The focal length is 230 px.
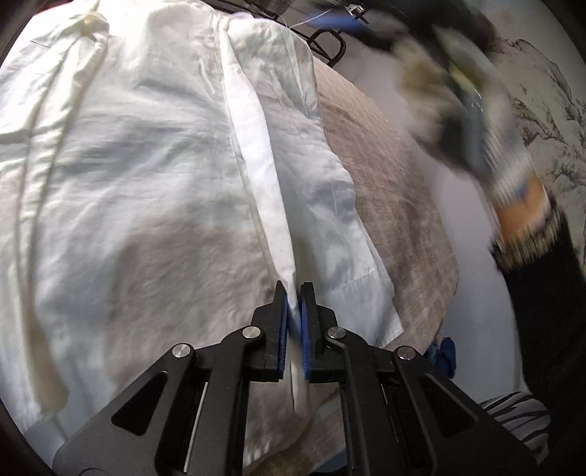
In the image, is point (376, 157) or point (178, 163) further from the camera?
point (376, 157)

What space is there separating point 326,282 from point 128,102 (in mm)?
179

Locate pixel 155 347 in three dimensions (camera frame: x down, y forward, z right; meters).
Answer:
(0.051, 0.078, -0.062)

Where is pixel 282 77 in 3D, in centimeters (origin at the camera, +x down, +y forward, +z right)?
(-17.8, 21.3, -1.2)

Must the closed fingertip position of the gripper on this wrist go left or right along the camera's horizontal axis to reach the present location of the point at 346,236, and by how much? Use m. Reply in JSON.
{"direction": "right", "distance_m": 0.042}

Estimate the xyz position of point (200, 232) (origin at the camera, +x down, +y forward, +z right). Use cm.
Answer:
(-0.1, 11.0, -4.8)

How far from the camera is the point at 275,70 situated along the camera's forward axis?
20.8 centimetres

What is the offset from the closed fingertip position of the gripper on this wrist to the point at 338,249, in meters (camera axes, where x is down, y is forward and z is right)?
(-0.023, 0.031, 0.032)

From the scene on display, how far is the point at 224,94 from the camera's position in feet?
0.507

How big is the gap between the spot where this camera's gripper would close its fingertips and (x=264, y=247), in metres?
0.031

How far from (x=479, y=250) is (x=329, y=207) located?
1.128 metres

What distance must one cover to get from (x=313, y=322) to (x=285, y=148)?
13.6 centimetres

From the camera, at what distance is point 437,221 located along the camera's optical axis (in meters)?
0.462

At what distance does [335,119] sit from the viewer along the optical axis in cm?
29.1

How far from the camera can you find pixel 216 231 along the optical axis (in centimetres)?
11.6

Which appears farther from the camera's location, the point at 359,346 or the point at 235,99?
the point at 235,99

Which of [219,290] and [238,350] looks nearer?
[238,350]

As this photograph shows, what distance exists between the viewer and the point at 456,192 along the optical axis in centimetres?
92.0

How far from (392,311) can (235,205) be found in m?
0.163

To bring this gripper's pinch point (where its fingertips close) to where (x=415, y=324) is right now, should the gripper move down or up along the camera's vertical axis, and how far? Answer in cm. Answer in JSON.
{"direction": "down", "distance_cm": 6.6}

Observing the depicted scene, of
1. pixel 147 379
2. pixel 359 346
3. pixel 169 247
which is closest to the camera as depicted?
pixel 147 379

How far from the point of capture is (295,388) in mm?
108

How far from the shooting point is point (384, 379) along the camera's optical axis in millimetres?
62

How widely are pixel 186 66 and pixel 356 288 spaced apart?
227 mm

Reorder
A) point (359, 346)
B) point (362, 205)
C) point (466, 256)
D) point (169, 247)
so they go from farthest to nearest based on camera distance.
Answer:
1. point (466, 256)
2. point (362, 205)
3. point (169, 247)
4. point (359, 346)

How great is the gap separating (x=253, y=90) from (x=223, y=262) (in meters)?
0.136

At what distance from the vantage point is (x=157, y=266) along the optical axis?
0.294ft
